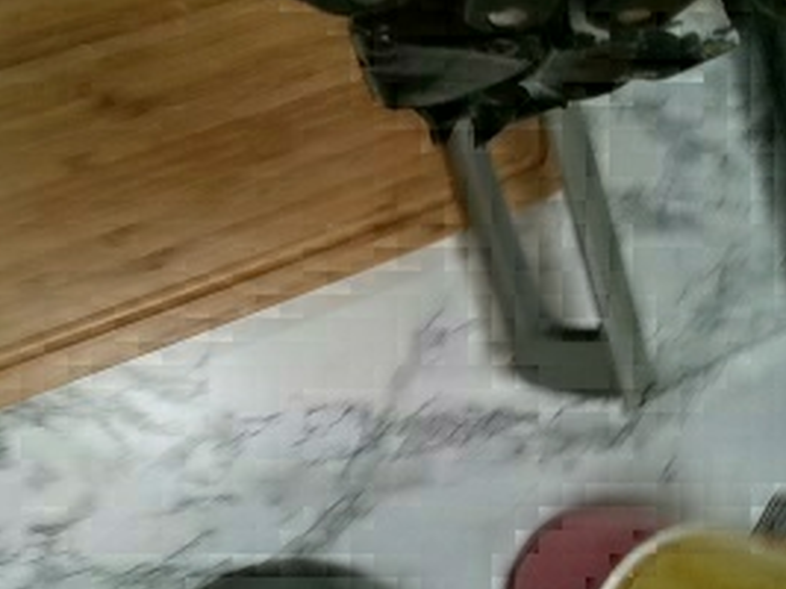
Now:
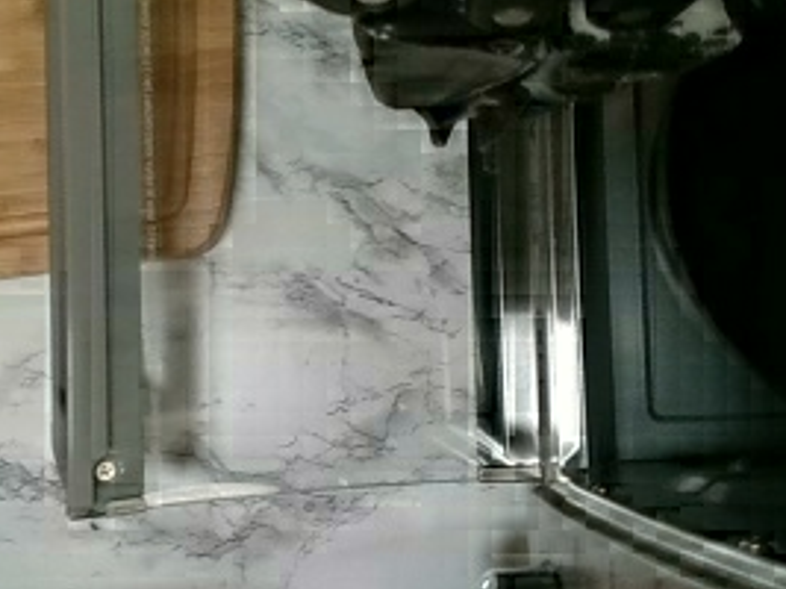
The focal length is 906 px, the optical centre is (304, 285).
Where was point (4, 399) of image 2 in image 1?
[420, 361]
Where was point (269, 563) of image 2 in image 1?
[658, 438]
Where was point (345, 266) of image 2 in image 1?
[657, 179]
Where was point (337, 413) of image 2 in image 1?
[681, 300]
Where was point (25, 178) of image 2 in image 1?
[418, 159]
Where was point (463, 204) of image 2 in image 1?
[728, 114]
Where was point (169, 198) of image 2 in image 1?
[533, 154]
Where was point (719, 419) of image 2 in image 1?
out of view
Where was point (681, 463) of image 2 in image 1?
out of view
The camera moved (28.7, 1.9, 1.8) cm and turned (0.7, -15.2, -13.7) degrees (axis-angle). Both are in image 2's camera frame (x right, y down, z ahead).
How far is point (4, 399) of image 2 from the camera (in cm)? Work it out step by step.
Match in image 1: (420, 361)
Lens distortion: small
Corrected for the turn = (420, 361) rotated by (-0.7, 15.2, 13.7) degrees = (652, 435)
Disparity in x = 652 - 4 = 648 px
Pixels from centre = 652 - 304 = 348 px
Depth = (focal length * move right - pixels from centre * move ahead) / disparity = (906 * 28.7 - 348 * 1.8) / 648 = (26002.2 - 626.4) / 648 = 25375.8 / 648 = 39.2 cm
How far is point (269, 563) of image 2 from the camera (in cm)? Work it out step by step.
Match in image 1: (658, 438)
Lens distortion: small
Corrected for the turn = (658, 438) rotated by (-0.7, 15.2, 13.7) degrees = (915, 597)
Disparity in x = 915 - 269 = 646 px
Pixels from centre = 915 - 304 = 611 px
Depth = (focal length * move right - pixels from centre * move ahead) / disparity = (906 * 28.7 - 611 * 1.8) / 646 = (26002.2 - 1099.8) / 646 = 24902.4 / 646 = 38.5 cm
